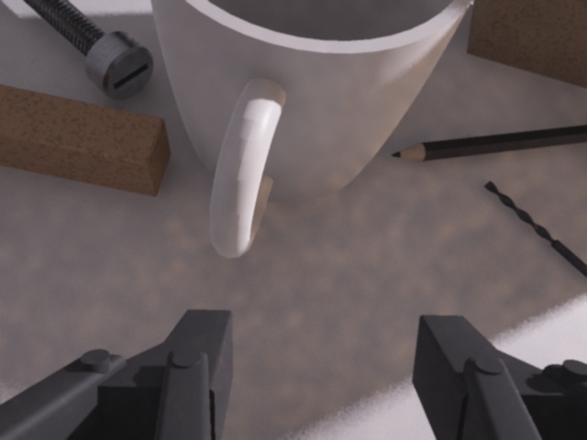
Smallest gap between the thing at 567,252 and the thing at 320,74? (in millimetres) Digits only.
45
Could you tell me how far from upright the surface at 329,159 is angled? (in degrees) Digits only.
5
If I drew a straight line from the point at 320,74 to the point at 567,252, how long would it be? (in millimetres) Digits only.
126
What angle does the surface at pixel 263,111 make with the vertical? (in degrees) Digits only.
67
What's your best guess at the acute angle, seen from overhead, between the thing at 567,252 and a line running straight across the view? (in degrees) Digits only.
47
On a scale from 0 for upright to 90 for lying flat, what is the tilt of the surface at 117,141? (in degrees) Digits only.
90
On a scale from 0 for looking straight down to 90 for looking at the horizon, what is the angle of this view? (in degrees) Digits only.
26
